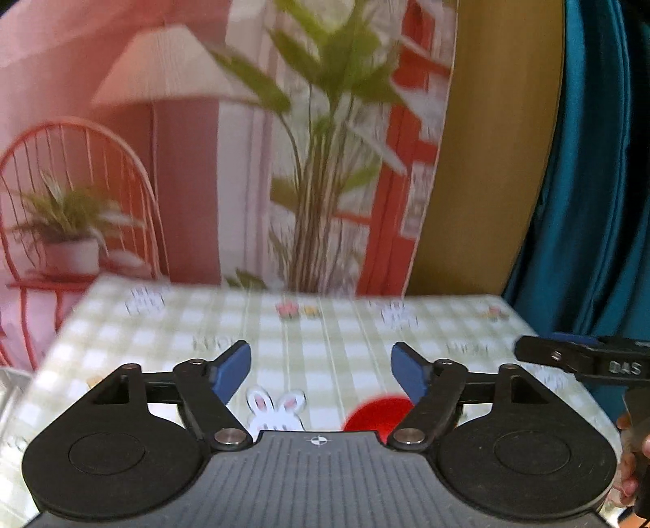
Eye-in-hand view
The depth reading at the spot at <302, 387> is 38.3 cm.
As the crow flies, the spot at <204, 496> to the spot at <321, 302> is 53.5 cm.
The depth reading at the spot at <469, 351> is 47.9 cm.
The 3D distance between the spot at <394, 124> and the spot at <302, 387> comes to 45.1 cm.
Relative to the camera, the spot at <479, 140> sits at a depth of 51.6 cm.
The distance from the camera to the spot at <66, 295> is 52.6 cm.
